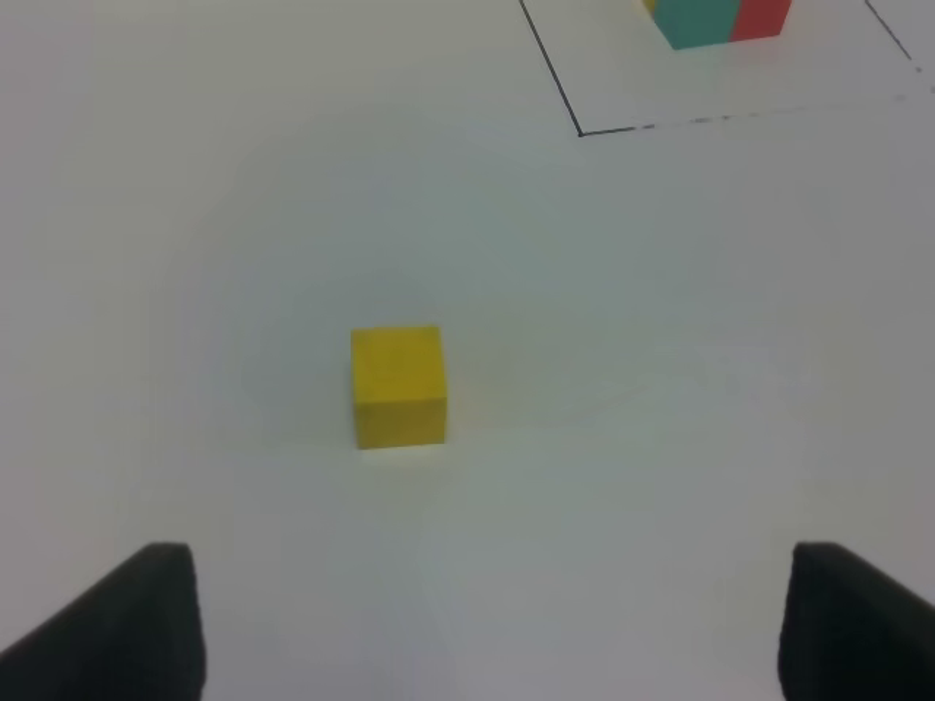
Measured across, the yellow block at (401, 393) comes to 4 centimeters.
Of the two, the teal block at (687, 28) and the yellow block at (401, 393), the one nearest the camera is the yellow block.
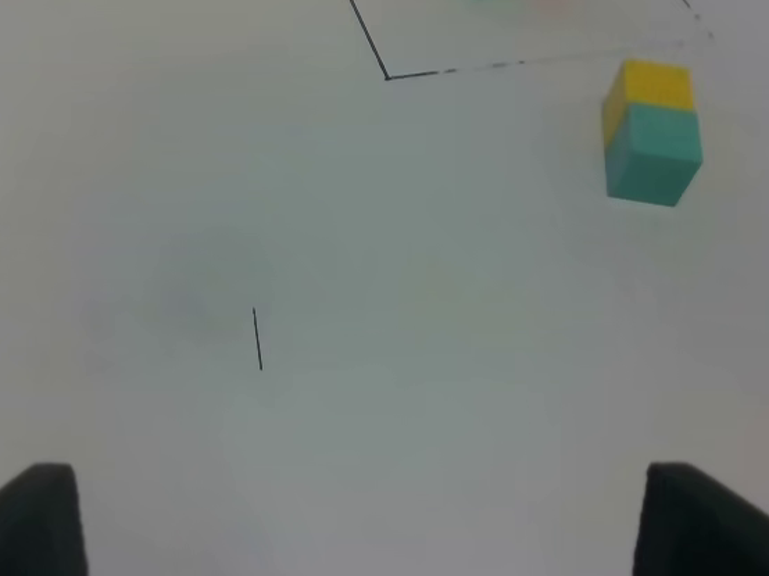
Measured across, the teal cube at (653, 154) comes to 5 centimeters.
